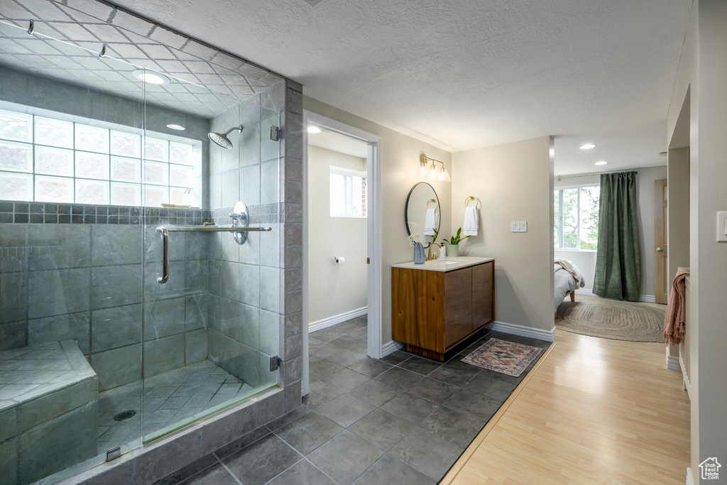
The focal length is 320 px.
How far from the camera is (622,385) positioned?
8.40ft

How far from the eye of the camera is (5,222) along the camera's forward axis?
1.62 metres

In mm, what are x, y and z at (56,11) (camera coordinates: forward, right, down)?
(1469, -1392, -1049)

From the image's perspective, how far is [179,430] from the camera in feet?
5.65

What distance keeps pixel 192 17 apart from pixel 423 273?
242 cm

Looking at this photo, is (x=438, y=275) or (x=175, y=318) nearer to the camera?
(x=175, y=318)

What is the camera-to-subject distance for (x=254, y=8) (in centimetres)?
150

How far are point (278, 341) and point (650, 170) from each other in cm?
642

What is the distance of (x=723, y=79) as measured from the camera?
1283mm

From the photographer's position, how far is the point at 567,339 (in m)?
3.60

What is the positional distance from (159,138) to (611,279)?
21.9ft

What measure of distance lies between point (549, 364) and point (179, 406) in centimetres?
296

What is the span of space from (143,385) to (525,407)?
2.42m

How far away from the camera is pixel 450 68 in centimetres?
204

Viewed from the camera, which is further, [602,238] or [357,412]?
[602,238]

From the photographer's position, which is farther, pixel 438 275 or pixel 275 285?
pixel 438 275

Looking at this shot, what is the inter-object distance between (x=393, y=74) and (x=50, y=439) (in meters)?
2.69

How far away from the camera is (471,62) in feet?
6.44

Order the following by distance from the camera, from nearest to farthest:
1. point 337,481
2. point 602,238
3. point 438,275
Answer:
point 337,481 → point 438,275 → point 602,238

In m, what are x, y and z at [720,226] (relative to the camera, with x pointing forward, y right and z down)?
(1.28, 1.41, -0.06)

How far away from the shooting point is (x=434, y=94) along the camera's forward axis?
2422 millimetres

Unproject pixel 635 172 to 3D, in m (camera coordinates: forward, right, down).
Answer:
(5.42, 4.55, -1.16)

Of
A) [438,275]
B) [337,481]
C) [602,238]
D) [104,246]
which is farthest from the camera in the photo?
[602,238]
